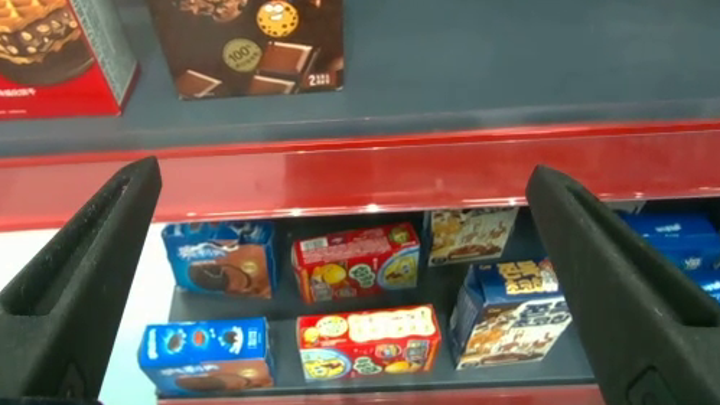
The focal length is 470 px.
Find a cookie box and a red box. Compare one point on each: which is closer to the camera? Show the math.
Cookie box: at (358, 263), depth: about 52.3 cm
Red box: at (365, 343), depth: about 45.7 cm
Comparison: 45.7 < 52.3
Closer to the camera: red box
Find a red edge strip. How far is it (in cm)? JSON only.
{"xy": [541, 401], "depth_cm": 49.5}
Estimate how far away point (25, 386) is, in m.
0.067
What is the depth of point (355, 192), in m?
0.229
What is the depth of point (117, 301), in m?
0.099
